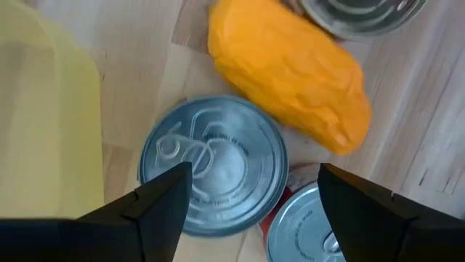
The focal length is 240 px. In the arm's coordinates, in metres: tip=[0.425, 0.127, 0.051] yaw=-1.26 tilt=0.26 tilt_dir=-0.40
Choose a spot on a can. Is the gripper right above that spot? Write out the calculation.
Can: at (211, 164)
Spot straight below the gripper: (241, 154)
Error right in the picture ≈ -0.018 m
Error up in the picture ≈ -0.005 m
Picture right, in the arm's axes = (cos(yaw), sin(yaw)) = (cos(-1.26), sin(-1.26)) = (0.306, -0.952)
Picture up, in the arm's axes = (-sin(yaw), cos(yaw)) = (0.952, 0.306)
Move = error right * picture right + error up * picture up = -0.018 * (0.306, -0.952) + (-0.005) * (0.952, 0.306) = (-0.010, 0.016) m
Goal = tip + move = (0.425, 0.127) + (-0.010, 0.016) = (0.415, 0.143) m
Distance to move = sqrt((-0.010)^2 + 0.016^2) = 0.019 m
Lined up (within 0.02 m)? 0.019 < 0.02, so yes
